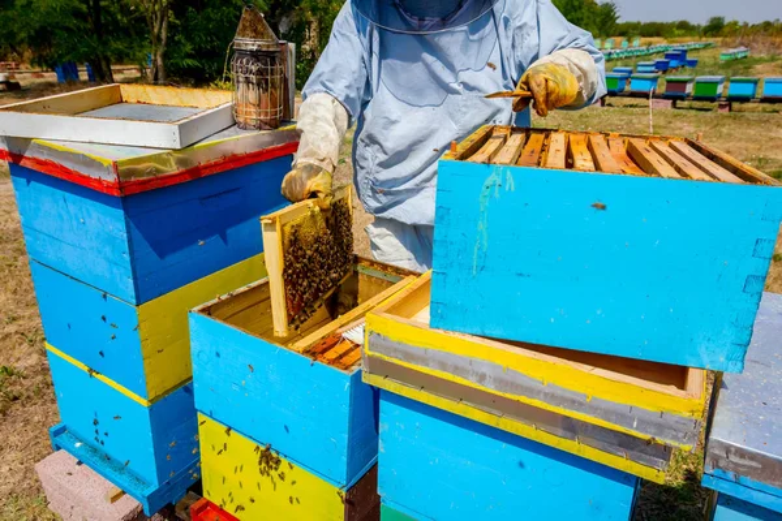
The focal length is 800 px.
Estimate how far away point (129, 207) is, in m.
1.496
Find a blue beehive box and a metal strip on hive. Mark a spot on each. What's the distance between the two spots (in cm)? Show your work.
Blue beehive box: pixel (146, 207), depth ≈ 153.4 cm
Metal strip on hive: pixel (544, 391), depth ≈ 113.1 cm
Gap across the image ≈ 74.2 cm
Depth gap = 153.4 - 113.1 = 40.3 cm
Straight-line distance = sqrt(gap across the image^2 + depth gap^2) = sqrt(74.2^2 + 40.3^2) = 84.4 cm
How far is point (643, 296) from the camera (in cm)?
109.1
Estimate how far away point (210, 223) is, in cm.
170.3
